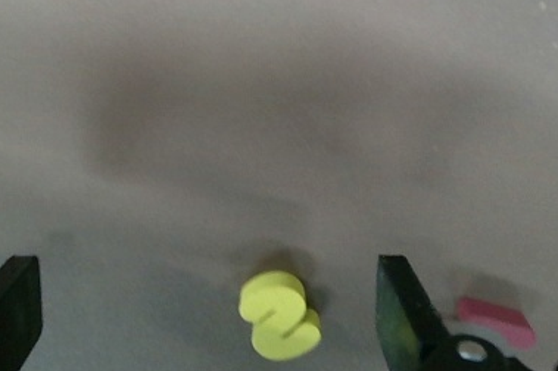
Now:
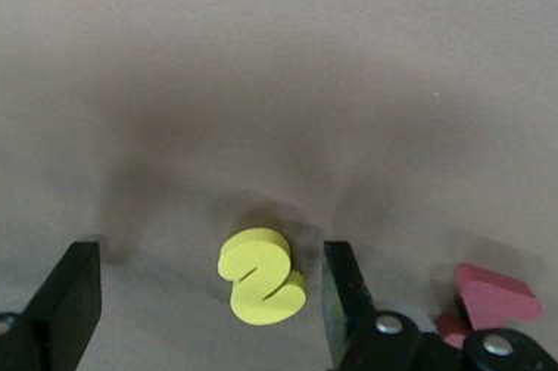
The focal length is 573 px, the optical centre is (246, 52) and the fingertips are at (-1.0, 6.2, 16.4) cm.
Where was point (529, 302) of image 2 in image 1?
[525, 333]
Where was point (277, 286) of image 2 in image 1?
[294, 325]
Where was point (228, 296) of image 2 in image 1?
[248, 335]
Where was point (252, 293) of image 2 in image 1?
[271, 332]
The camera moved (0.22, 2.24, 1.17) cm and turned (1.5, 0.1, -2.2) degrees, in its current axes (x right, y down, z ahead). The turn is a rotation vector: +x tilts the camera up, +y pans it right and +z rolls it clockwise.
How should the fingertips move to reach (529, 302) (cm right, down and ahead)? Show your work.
In image 1: (525, 333)
Lens distortion: small
Without the rotation = (525, 333) rotated by (-1.5, -0.1, 2.2) degrees = (516, 362)
Disparity in y = 362 - 302 = 60 px
Pixels from centre = 362 - 52 = 310 px
Depth = (focal length · move down - pixels from centre · move ahead) / disparity = (573 · 2.24 - 310 · 1.17) / 60 = (1283.52 - 362.7) / 60 = 920.82 / 60 = 15.3 cm
Right of the camera ≈ 7.7 cm
Down from the camera ≈ 6.8 cm
Offset = (right, down, depth) - fingertips = (7.7, 6.8, 15.3) - (-1.0, 6.2, 16.4) = (8.7, 0.6, -1.1) cm
Between the fingers? no
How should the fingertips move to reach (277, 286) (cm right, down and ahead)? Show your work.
In image 1: (294, 325)
Lens distortion: small
Without the rotation = (294, 325) rotated by (-1.5, -0.1, 2.2) degrees = (283, 345)
Disparity in y = 345 - 286 = 59 px
Pixels from centre = 345 - 52 = 293 px
Depth = (focal length · move down - pixels from centre · move ahead) / disparity = (573 · 2.24 - 293 · 1.17) / 59 = (1283.52 - 342.81) / 59 = 940.71 / 59 = 15.9 cm
Right of the camera = (x - centre x) · depth / focal length = (277 - 246) · 15.9 / 573 = 0.9 cm
Down from the camera = (y - centre y) · depth / focal length = (286 - 52) · 15.9 / 573 = 6.5 cm
Offset = (right, down, depth) - fingertips = (0.9, 6.5, 15.9) - (-1.0, 6.2, 16.4) = (1.9, 0.3, -0.5) cm
Between the fingers? yes
